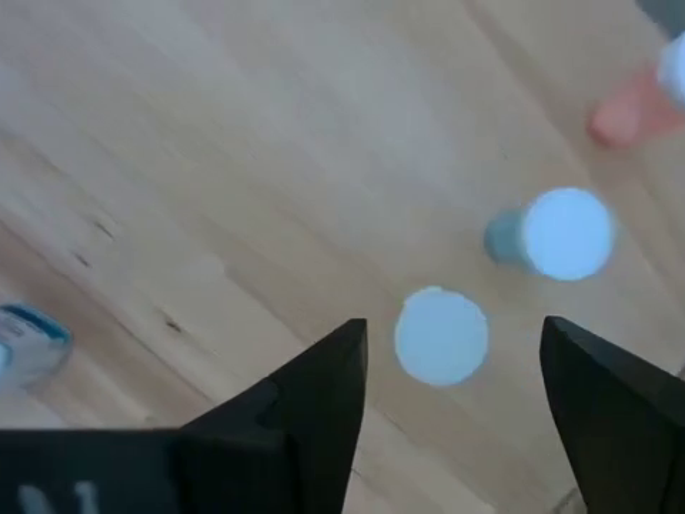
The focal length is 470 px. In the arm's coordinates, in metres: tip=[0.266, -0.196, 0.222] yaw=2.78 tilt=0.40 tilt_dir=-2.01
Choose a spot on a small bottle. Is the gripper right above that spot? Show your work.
Small bottle: at (12, 343)
Going straight down, the gripper lands at: (449, 331)
Error right in the picture ≈ -0.244 m
Error up in the picture ≈ -0.026 m
Picture right, in the arm's axes = (cos(yaw), sin(yaw)) = (cos(2.78), sin(2.78)) = (-0.935, 0.354)
Picture up, in the arm's axes = (-sin(yaw), cos(yaw)) = (-0.354, -0.935)
Move = error right × picture right + error up × picture up = -0.244 × (-0.935, 0.354) + (-0.026) × (-0.354, -0.935) = (0.237, -0.062) m
New position = tip + move = (0.266, -0.196) + (0.237, -0.062) = (0.503, -0.258) m
Distance to move = √(0.237² + (-0.062)²) = 0.245 m
Lined up (within 0.02 m)? 0.245 ≥ 0.02, so no
